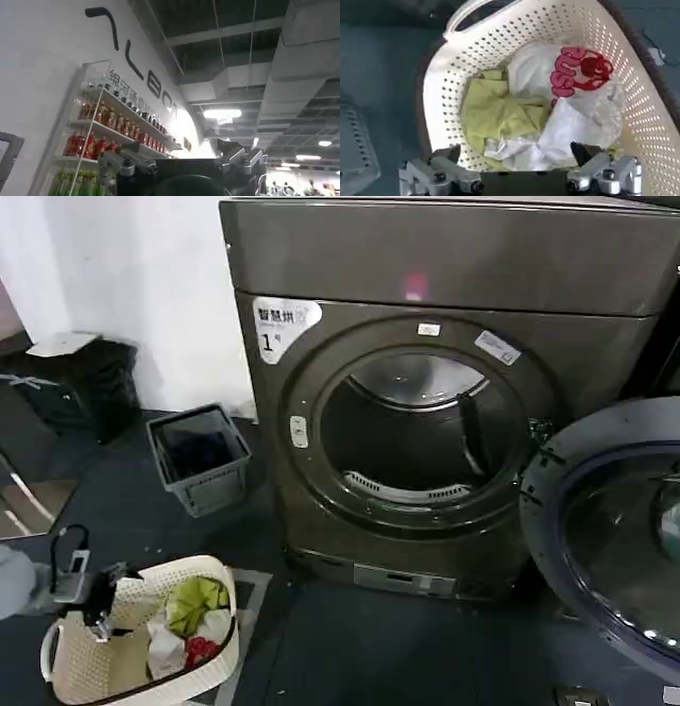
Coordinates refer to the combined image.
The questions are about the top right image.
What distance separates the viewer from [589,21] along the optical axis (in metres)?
0.45

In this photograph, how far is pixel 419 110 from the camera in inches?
19.81

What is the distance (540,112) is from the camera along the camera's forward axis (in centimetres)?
49.1

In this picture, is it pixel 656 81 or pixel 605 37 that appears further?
pixel 605 37

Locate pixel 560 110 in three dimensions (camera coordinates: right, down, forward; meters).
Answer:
(0.090, 0.023, 0.459)

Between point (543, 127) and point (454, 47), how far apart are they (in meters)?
0.23

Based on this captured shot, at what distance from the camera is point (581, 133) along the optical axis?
1.499 feet

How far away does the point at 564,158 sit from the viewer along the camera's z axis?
1.514 feet

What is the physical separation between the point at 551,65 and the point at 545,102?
79mm

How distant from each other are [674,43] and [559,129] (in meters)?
0.34

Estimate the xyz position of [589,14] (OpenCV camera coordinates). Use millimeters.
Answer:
(134, -141, 428)

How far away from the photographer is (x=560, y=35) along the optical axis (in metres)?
0.56

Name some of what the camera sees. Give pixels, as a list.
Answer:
- yellow-green cloth [494,104]

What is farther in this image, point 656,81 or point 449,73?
point 449,73

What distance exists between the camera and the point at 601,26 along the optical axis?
0.42 metres

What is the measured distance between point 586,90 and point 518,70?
0.15 metres

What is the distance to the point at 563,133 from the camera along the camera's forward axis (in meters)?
0.46
